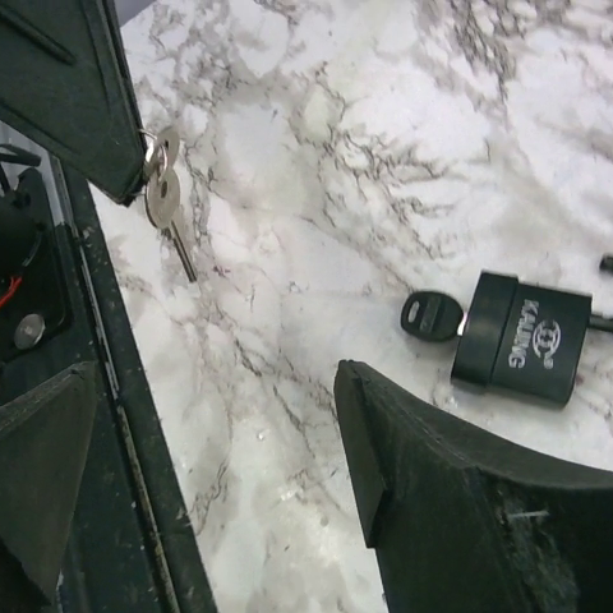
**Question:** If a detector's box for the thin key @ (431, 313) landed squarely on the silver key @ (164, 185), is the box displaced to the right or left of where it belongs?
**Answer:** left

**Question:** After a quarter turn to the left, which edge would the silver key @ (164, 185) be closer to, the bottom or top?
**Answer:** bottom

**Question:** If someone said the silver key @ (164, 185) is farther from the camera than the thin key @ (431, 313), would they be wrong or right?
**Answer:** wrong

